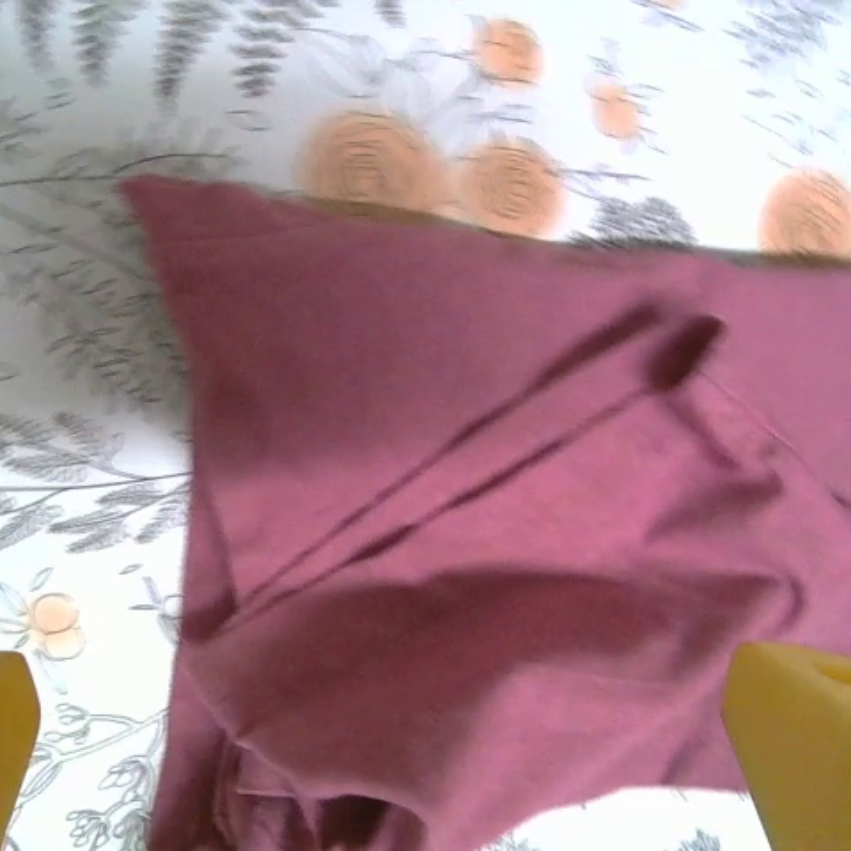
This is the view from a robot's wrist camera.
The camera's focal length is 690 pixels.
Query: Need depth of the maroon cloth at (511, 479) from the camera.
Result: 18.5 cm
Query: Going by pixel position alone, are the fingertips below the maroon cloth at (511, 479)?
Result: Yes
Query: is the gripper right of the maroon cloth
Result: No
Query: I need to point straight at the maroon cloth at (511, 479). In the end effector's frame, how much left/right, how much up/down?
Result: 3.7 cm to the right, 2.2 cm down
